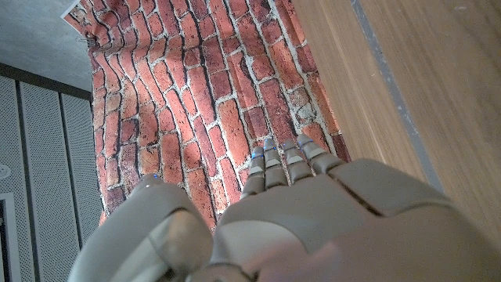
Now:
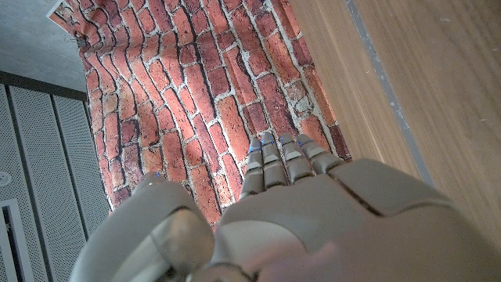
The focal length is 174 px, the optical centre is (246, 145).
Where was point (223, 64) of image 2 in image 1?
[226, 68]
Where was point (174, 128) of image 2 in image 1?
[174, 130]
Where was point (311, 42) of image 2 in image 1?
[315, 49]
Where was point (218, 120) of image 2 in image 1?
[217, 122]
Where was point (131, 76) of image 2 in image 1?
[136, 76]
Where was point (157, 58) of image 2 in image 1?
[162, 59]
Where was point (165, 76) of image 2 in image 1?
[168, 77]
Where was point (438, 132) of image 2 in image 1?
[452, 137]
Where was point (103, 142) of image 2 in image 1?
[102, 140]
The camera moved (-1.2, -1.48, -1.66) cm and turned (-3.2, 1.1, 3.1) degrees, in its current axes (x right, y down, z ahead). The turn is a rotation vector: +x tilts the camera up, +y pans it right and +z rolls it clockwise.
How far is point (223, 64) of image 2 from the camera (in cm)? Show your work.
Same point in image 1: (226, 68)
Lens distortion: small, but non-square pixels can throw off triangulation
Estimated depth ~ 56.2 cm
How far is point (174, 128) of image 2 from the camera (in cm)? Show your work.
Same point in image 1: (174, 130)
Lens distortion: small
Corrected for the turn = (174, 130) rotated by (3.2, -1.1, -3.1) degrees = (169, 124)
Parallax in x = 169 - 174 = -5 px, too small to triangulate
Estimated depth ~ 65.0 cm
